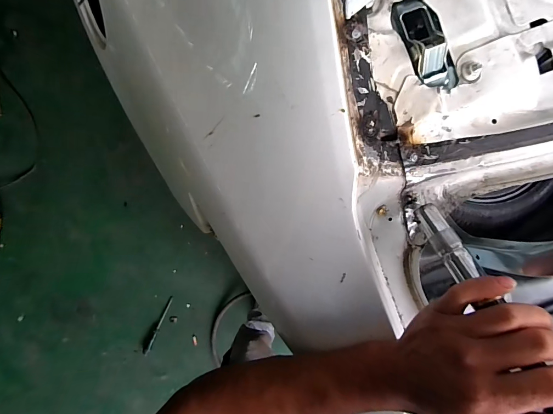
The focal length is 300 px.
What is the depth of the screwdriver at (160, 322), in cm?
131.9
